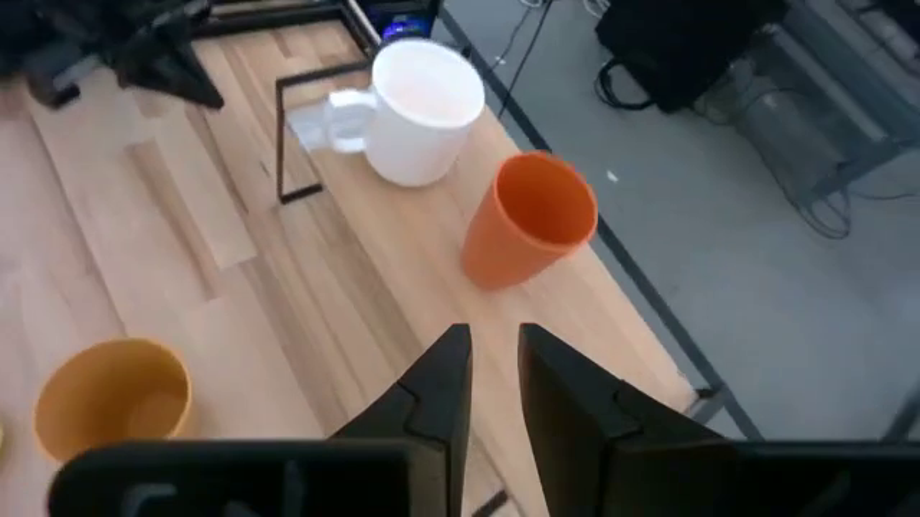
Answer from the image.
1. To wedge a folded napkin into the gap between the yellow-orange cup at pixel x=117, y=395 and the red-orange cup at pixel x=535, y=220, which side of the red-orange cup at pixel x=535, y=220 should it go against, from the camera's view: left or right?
left
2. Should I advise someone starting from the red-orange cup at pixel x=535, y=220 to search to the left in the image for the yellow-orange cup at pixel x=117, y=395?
yes
